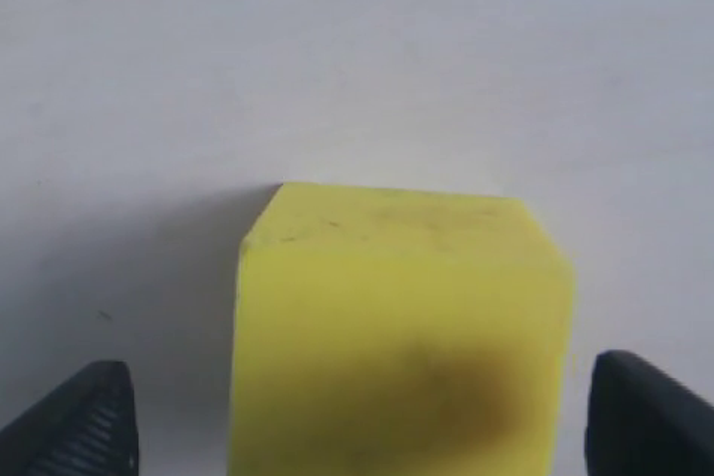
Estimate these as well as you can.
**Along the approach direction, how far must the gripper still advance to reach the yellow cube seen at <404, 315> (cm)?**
1.6 centimeters.

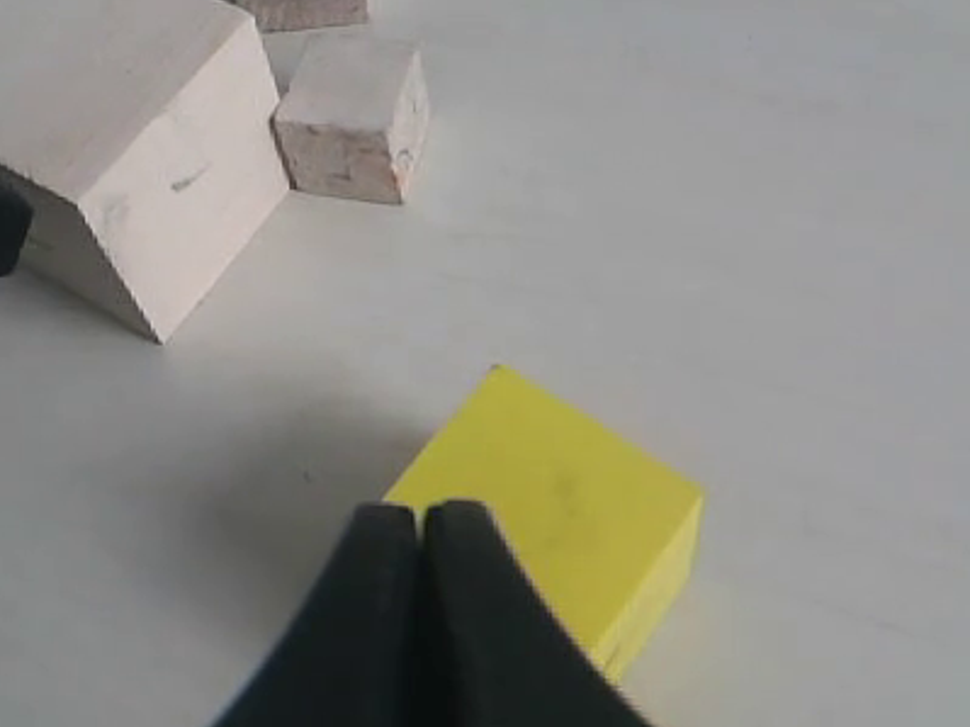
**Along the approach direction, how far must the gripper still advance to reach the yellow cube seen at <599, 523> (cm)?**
13.6 centimeters.

